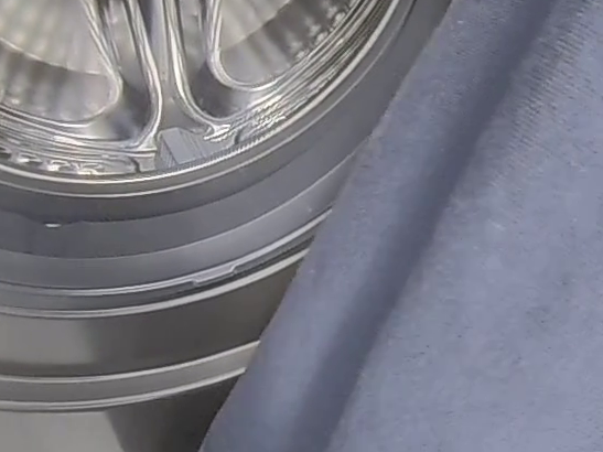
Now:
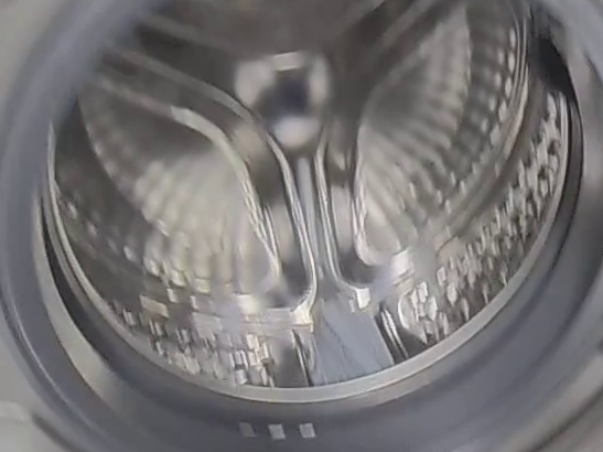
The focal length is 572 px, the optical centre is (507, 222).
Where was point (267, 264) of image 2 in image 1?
[107, 83]
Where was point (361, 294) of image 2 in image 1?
[215, 126]
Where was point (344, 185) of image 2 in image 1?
out of view
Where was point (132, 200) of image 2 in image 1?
out of view
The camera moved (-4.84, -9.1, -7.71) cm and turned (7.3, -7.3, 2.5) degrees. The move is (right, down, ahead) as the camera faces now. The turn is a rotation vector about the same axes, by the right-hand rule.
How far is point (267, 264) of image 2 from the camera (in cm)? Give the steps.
Match in image 1: (107, 83)
Lens distortion: too large to triangulate
Estimated depth: about 55.1 cm
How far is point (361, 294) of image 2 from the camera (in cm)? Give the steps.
Match in image 1: (215, 126)
Lens distortion: too large to triangulate
Estimated depth: about 61.2 cm
